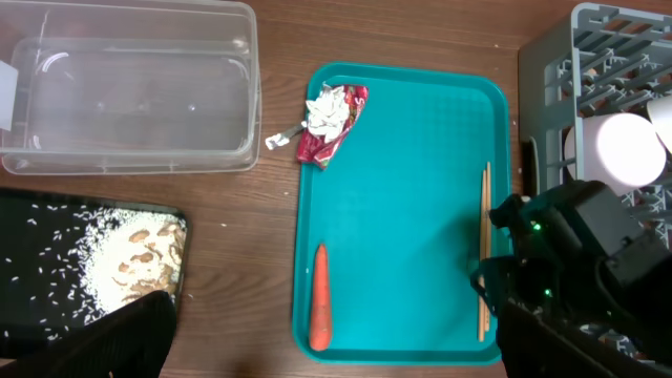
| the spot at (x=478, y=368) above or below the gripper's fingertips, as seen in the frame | below |
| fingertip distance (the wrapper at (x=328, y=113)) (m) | 0.387 |
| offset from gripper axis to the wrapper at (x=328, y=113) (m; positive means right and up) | -0.013, -0.038 |
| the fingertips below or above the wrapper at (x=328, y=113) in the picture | below |
